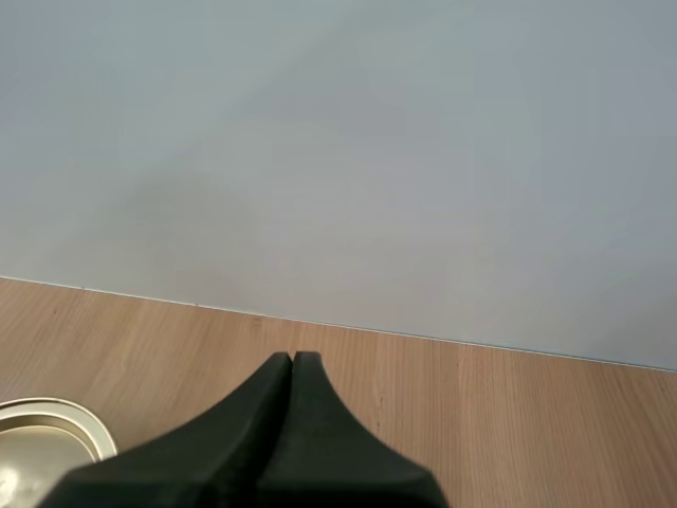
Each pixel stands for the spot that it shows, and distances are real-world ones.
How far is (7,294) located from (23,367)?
11.1 centimetres

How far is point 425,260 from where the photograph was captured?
344mm

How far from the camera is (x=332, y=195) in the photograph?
0.306 m

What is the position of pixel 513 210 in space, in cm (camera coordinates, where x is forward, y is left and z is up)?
(29.1, -12.3, 3.4)

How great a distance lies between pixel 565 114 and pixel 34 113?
355mm

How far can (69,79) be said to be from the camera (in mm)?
267

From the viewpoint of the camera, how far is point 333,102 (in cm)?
25.1

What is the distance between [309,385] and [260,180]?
0.235 m

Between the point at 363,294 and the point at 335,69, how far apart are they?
8.37 inches

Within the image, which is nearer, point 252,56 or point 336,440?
point 336,440

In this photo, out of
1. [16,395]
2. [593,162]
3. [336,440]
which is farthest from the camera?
[16,395]

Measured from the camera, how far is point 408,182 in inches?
11.32

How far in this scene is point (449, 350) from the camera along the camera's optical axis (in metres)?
0.417

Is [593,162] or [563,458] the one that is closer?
[593,162]

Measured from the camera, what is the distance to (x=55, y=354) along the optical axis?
0.415m

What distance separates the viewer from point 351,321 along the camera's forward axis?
428 mm

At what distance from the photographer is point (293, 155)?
285 millimetres

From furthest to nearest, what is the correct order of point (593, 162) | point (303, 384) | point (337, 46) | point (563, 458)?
1. point (563, 458)
2. point (593, 162)
3. point (337, 46)
4. point (303, 384)

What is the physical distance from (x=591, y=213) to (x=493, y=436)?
0.207 metres

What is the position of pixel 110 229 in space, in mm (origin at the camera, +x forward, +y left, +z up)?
(378, 214, 27)

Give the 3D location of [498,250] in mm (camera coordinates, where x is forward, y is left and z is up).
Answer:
(322, -124, 6)

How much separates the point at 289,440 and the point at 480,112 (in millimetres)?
230
